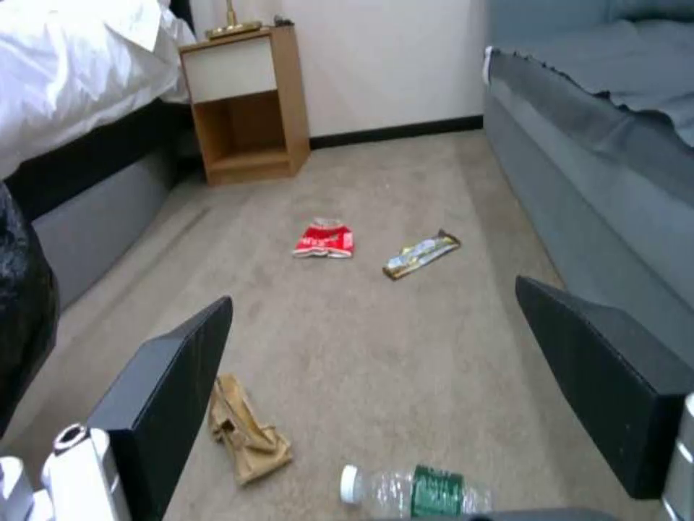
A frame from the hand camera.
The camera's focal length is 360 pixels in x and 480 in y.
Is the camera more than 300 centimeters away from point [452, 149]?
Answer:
no
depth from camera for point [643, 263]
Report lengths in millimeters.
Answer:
421 millimeters
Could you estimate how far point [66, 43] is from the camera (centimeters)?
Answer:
96.3 centimeters
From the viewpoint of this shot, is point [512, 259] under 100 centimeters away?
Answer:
yes
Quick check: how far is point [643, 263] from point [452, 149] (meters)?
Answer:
1.100 meters
